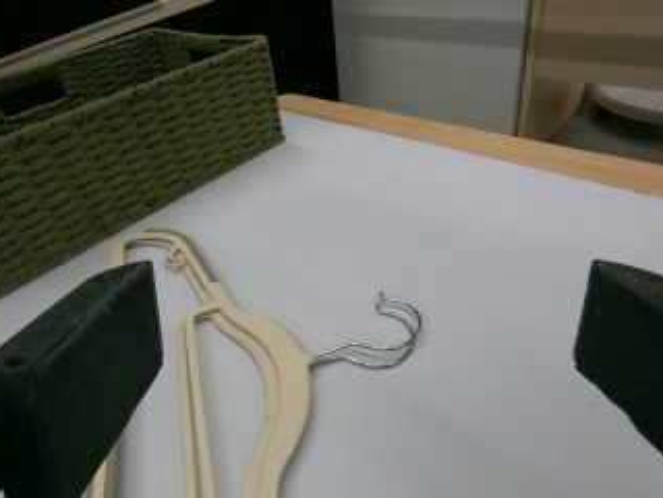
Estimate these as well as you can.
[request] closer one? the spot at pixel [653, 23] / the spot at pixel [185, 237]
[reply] spot at pixel [185, 237]
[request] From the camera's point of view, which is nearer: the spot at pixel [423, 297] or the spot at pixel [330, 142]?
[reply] spot at pixel [423, 297]
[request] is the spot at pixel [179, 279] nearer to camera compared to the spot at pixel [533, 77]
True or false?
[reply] True
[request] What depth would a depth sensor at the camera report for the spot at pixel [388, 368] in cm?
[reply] 27.6
